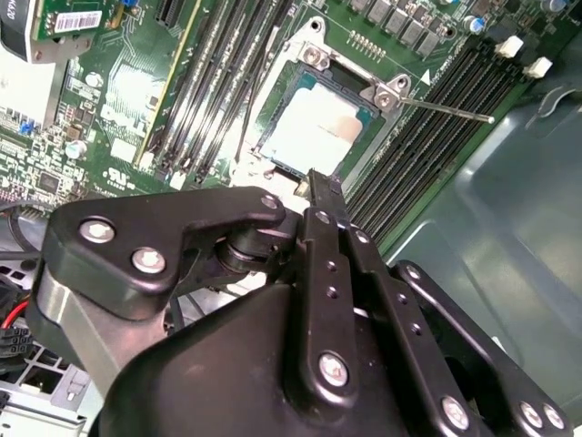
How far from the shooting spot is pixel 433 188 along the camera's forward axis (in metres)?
0.23

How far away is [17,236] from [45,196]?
3.8 cm

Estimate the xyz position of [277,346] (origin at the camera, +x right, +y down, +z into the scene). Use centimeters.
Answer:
(-0.2, 2.6, 7.1)

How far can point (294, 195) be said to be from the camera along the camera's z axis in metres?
0.23

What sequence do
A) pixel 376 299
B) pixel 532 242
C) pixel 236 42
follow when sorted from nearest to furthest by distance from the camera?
pixel 376 299 → pixel 532 242 → pixel 236 42

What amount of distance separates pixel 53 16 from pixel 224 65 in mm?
82

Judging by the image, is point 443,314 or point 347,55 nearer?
point 443,314

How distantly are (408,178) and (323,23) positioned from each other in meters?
0.10

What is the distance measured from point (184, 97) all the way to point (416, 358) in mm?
177

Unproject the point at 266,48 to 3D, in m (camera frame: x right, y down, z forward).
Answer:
(-0.012, -0.088, 0.187)

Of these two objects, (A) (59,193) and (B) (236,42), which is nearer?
(B) (236,42)

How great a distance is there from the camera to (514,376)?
0.09 meters

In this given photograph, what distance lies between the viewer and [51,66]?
18.4 cm

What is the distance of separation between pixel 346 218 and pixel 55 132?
186 millimetres

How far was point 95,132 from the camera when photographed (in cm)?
21.2

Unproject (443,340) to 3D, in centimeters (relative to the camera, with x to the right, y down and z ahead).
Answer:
(4.5, 3.7, 10.5)

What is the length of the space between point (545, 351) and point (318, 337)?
114 millimetres

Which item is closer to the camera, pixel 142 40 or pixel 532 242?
pixel 532 242

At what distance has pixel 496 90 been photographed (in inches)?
7.71

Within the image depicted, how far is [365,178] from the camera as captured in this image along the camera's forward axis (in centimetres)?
22.6

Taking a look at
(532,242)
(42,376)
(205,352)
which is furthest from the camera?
(42,376)

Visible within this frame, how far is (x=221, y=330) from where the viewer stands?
0.224 feet

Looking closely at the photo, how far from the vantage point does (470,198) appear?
208 mm
